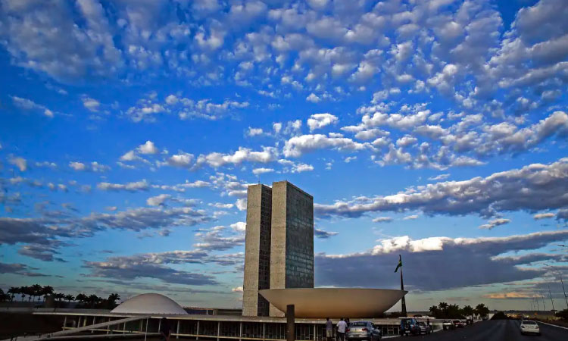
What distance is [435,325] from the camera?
7875 centimetres

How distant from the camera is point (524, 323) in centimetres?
5794

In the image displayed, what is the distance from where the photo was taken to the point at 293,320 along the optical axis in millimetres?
25750

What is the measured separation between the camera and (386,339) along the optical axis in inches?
1586

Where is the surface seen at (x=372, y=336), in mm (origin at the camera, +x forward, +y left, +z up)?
(34812, -7583, -14287)

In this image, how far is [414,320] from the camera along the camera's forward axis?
2066 inches

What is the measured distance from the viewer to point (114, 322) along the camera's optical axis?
47.9 meters

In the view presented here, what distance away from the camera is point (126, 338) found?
4800 cm

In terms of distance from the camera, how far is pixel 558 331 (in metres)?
73.0

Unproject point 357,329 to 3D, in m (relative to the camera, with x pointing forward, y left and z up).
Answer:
(33.31, -6.01, -13.05)

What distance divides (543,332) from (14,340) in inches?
2996

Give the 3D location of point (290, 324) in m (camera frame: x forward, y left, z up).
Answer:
(25.03, -0.40, -9.52)

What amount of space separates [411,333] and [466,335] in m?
7.31

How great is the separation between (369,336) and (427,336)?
690 inches

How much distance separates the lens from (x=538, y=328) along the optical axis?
55688mm
